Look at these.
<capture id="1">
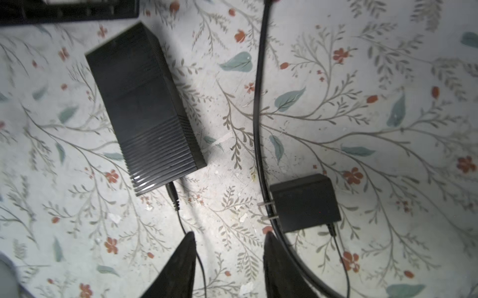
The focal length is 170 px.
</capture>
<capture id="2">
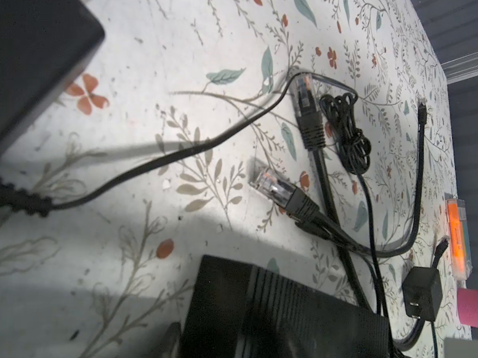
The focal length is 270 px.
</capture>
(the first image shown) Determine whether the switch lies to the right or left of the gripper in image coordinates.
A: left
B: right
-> A
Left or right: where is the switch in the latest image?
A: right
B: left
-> A
